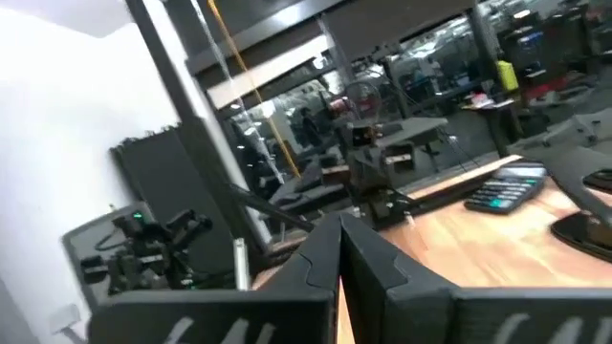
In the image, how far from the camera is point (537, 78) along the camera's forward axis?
203.2cm

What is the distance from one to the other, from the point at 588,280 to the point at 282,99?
12.218 ft

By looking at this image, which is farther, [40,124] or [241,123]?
[241,123]

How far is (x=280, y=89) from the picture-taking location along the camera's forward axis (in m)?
3.862

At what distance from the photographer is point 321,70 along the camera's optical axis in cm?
375.5

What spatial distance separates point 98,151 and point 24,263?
113.4 centimetres

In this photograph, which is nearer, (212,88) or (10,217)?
(10,217)

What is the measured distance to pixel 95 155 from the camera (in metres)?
2.876

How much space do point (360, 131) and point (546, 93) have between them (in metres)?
2.124

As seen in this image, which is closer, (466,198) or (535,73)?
(466,198)

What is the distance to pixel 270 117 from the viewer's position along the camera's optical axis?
3937 mm

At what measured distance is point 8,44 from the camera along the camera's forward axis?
8.278 ft

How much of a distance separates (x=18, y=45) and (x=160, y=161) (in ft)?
4.738

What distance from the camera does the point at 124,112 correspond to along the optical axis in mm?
3324

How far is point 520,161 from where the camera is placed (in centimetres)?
75.4

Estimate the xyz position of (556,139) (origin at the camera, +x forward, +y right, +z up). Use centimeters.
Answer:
(320.3, 254.3, 34.5)

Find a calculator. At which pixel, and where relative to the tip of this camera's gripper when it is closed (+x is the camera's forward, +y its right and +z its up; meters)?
(502, 186), offset (0.548, 0.395, -0.013)

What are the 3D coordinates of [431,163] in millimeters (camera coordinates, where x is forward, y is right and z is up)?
(3603, 1390, 95)
